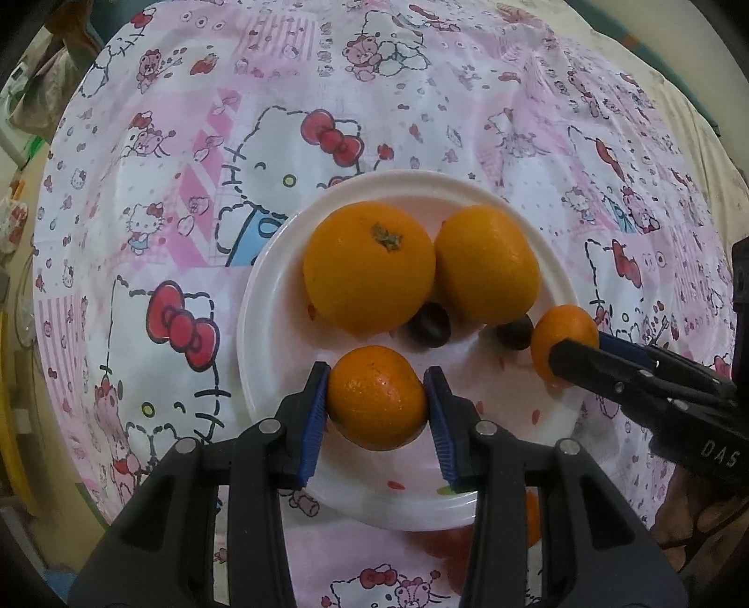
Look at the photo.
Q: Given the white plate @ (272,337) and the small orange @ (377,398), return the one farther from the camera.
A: white plate
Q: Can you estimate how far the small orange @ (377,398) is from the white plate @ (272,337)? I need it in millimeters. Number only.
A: 61
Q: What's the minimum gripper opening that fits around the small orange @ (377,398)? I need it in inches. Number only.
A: 1.4
